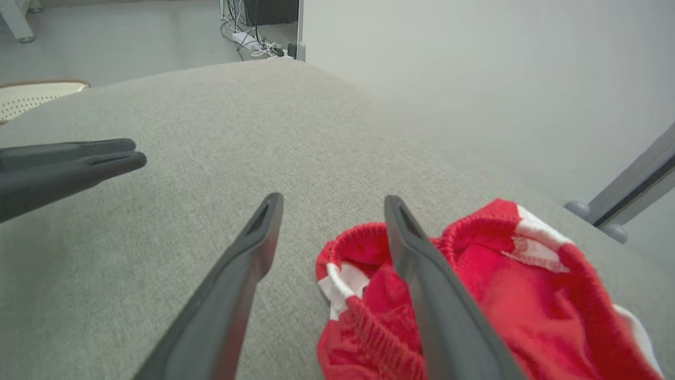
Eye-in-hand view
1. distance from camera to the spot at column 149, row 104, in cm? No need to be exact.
~31 centimeters
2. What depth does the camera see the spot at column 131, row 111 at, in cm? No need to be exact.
~29 centimeters
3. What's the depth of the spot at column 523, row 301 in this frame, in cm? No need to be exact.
~11 centimeters
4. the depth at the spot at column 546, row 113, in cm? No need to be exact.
~47 centimeters
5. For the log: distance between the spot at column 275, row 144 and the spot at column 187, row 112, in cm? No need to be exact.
~12 centimeters
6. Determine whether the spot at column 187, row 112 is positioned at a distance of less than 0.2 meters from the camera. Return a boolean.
false
